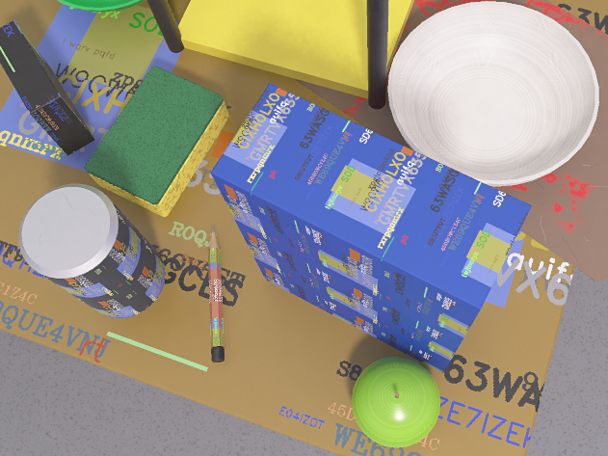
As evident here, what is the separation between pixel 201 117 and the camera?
59.9 cm

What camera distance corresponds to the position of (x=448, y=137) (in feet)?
1.983

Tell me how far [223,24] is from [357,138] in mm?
315

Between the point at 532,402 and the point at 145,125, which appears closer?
the point at 532,402

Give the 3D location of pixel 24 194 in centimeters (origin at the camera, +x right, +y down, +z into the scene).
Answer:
(-23.7, -2.9, 62.7)

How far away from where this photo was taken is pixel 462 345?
0.549 metres

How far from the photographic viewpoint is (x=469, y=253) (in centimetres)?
35.9

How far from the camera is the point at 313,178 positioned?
380 millimetres

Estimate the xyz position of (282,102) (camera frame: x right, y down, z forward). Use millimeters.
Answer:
(-12, -69, 398)

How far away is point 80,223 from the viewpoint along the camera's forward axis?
0.478 m

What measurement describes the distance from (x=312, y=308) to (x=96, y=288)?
165 mm

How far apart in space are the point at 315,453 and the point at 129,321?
65.5 cm

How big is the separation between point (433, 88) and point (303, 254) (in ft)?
0.826

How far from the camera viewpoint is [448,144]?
23.70 inches

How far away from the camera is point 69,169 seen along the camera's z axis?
24.86 inches

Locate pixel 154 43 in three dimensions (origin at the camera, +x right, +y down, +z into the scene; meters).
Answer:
(-0.136, -0.168, 0.668)

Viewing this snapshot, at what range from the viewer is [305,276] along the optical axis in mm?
491

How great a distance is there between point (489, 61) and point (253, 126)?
1.018 feet

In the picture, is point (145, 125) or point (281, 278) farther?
point (145, 125)

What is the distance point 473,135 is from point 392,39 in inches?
4.45
